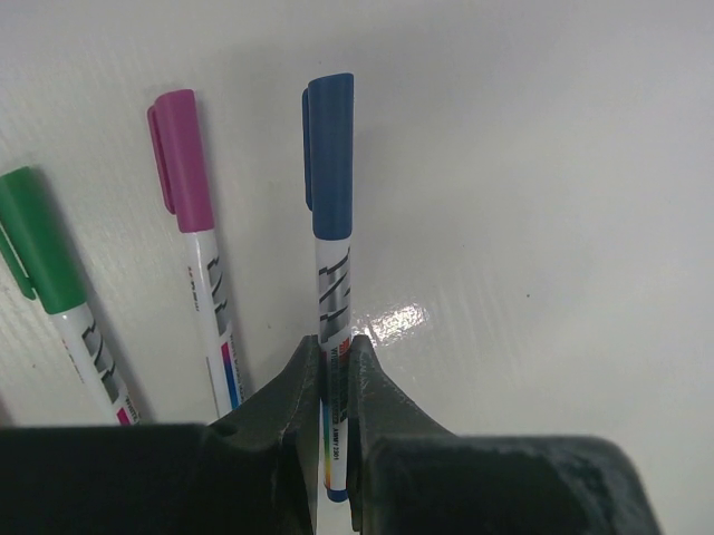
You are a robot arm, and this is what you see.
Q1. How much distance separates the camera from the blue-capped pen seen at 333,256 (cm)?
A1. around 11.4 cm

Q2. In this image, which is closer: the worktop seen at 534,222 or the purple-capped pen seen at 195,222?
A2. the purple-capped pen

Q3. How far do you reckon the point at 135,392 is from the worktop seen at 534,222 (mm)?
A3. around 166 mm

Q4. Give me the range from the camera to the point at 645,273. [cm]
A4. around 21.1 cm

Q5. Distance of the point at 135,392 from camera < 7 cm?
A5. no

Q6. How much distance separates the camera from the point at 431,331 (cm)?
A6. around 17.6 cm

